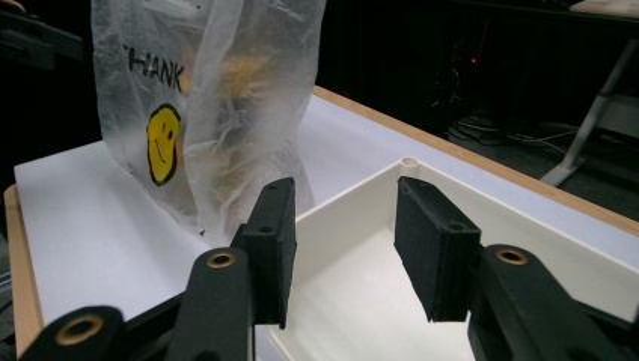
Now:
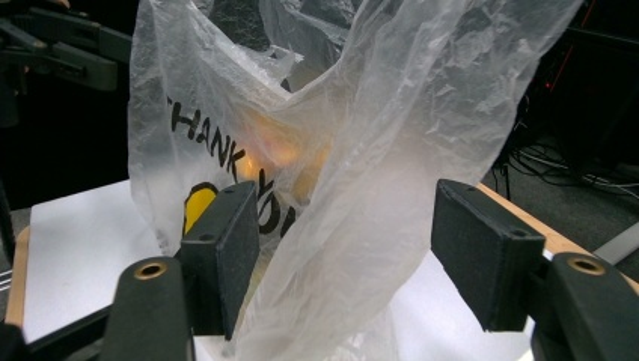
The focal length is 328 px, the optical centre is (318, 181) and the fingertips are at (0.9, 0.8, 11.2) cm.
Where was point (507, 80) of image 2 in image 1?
out of view
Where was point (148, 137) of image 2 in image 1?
[112, 80]
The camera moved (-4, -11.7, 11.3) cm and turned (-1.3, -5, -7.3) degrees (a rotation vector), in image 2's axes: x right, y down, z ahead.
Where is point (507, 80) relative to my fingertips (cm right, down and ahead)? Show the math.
In image 1: out of view, so can't triangulate
Estimated depth ≈ 13.0 cm
Right of the camera = (x − centre x) × depth / focal length = (507 − 318) × 13.0 / 328 = 7.5 cm
Down from the camera = (y − centre y) × depth / focal length = (80 − 181) × 13.0 / 328 = -4.0 cm
From the fingertips = (right, down, depth) − fingertips = (7.5, -4.0, 13.0) − (0.9, 0.8, 11.2) = (6.6, -4.8, 1.8) cm
Would the fingertips close on that exact spot? no
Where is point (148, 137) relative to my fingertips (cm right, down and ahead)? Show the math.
In image 1: (112, 80)
Lens distortion: small
With the camera's turn undone = (112, 80) rotated by (1.3, 5, 7.3) degrees = (163, 54)
Parallax in y = 54 − 137 = -83 px
Pixels from centre = 54 − 181 = -127 px
Depth = (focal length × move down − pixels from centre × move ahead) / parallax = (328 × (-11.7) − (-127) × 11.3) / (-83) = (-3837.6 − (-1435.1)) / (-83) = -2402.5 / (-83) = 28.9 cm
Right of the camera = (x − centre x) × depth / focal length = (148 − 318) × 28.9 / 328 = -15.0 cm
Down from the camera = (y − centre y) × depth / focal length = (137 − 181) × 28.9 / 328 = -3.9 cm
From the fingertips = (right, down, depth) − fingertips = (-15.0, -3.9, 28.9) − (0.9, 0.8, 11.2) = (-15.9, -4.7, 17.7) cm
Would the fingertips close on that exact spot? no
